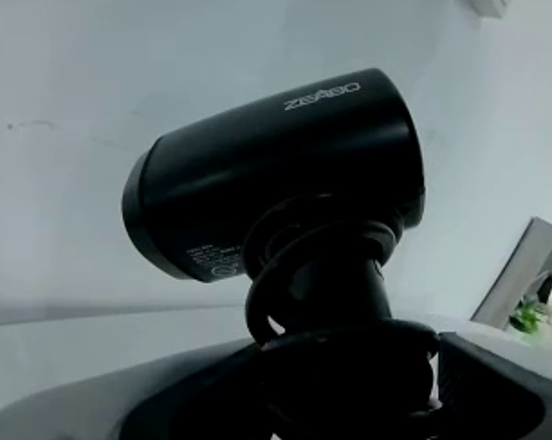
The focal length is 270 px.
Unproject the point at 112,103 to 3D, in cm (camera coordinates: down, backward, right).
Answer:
(-10.2, -23.3, -15.4)

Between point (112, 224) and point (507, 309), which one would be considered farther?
point (507, 309)

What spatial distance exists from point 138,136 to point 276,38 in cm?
16.7

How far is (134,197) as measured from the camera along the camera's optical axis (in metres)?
0.126

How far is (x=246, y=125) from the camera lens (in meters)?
0.109

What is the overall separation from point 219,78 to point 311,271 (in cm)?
23.4

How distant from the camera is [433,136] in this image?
0.383 meters

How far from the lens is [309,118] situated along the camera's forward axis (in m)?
0.101

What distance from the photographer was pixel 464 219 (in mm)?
532

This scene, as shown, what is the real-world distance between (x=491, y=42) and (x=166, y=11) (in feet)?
1.659

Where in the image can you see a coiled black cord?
(312,287)

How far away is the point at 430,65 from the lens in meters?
0.322

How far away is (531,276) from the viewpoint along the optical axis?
72.0cm

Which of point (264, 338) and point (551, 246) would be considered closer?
point (264, 338)

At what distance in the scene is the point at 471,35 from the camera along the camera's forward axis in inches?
12.18

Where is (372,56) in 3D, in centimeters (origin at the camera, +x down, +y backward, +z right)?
(-20.7, -29.3, 11.2)

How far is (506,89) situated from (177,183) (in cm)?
62.2

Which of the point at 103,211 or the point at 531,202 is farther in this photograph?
the point at 531,202
